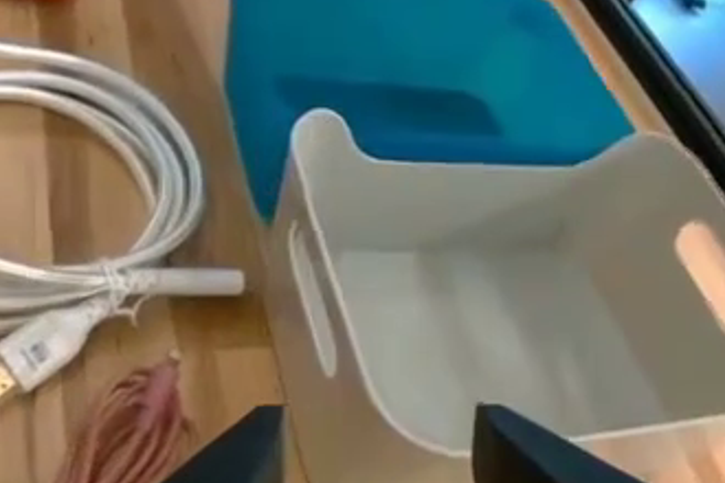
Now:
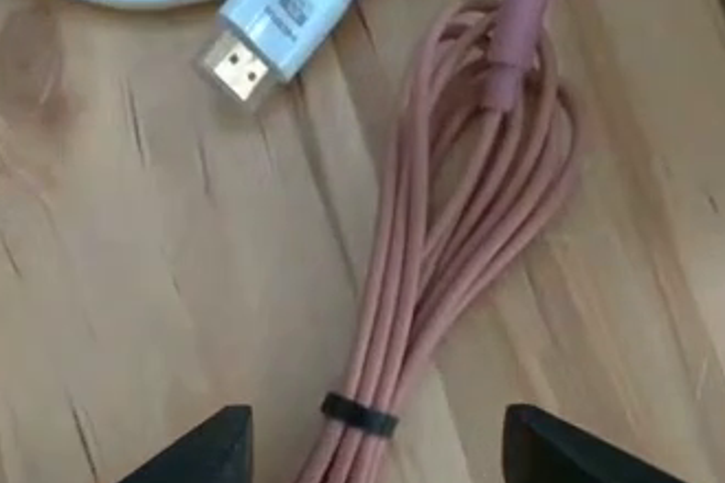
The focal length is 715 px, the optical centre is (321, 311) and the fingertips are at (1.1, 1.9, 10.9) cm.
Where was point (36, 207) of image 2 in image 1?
out of view
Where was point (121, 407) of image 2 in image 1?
out of view
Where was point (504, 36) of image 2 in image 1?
[150, 392]
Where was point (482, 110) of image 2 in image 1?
[134, 429]
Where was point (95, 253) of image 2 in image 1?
out of view
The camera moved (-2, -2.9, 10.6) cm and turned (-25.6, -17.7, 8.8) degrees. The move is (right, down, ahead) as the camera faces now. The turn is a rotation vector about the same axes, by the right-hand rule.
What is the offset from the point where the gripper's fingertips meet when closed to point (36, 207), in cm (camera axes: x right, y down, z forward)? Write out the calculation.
Same point in image 1: out of view, so can't triangulate
Depth ≈ 15.0 cm
Right of the camera = (x − centre x) × depth ÷ focal length = (36 − 321) × 15.0 ÷ 715 = -6.0 cm
Down from the camera = (y − centre y) × depth ÷ focal length = (207 − 311) × 15.0 ÷ 715 = -2.2 cm
From the fingertips = (right, down, depth) − fingertips = (-6.0, -2.2, 15.0) − (1.1, 1.9, 10.9) = (-7.1, -4.1, 4.1) cm
Is that point where the fingertips would close? no
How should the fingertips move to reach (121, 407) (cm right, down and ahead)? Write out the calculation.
Same point in image 1: out of view, so can't triangulate
Depth ≈ 14.1 cm
Right of the camera = (x − centre x) × depth ÷ focal length = (121 − 321) × 14.1 ÷ 715 = -3.9 cm
Down from the camera = (y − centre y) × depth ÷ focal length = (407 − 311) × 14.1 ÷ 715 = 1.9 cm
From the fingertips = (right, down, depth) − fingertips = (-3.9, 1.9, 14.1) − (1.1, 1.9, 10.9) = (-5.0, 0.0, 3.2) cm
Is that point where the fingertips would close? no
